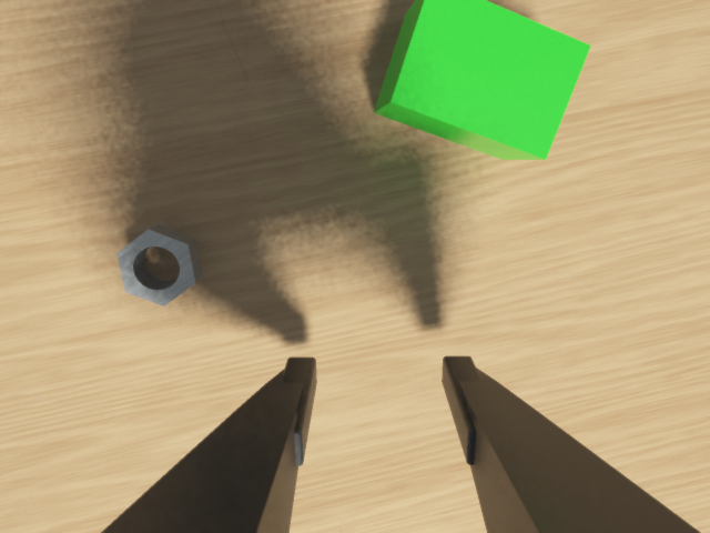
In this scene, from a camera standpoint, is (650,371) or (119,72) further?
(650,371)

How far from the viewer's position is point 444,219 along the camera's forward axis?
0.490ft

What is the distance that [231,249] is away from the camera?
144 millimetres

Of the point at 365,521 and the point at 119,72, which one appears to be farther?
the point at 365,521

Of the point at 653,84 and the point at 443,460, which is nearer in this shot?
the point at 653,84

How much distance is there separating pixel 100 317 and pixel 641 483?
7.87 inches

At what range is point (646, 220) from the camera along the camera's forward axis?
0.515 ft

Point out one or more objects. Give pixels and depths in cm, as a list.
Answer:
- block (482, 77): 11.4 cm
- nut (144, 279): 13.7 cm

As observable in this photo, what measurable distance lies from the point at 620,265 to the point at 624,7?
0.079 metres

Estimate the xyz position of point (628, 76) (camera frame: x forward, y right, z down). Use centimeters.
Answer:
(14.6, 8.3, -5.8)

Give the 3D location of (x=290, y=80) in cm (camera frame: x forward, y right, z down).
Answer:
(13.5, -1.8, -5.3)

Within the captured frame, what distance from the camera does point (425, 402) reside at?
16.3 cm

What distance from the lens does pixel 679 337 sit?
0.168 metres

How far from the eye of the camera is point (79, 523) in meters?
0.158

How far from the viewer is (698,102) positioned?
150 mm

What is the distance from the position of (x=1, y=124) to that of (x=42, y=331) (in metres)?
0.059

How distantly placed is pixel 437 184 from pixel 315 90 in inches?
1.80

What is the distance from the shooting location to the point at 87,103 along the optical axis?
131 millimetres
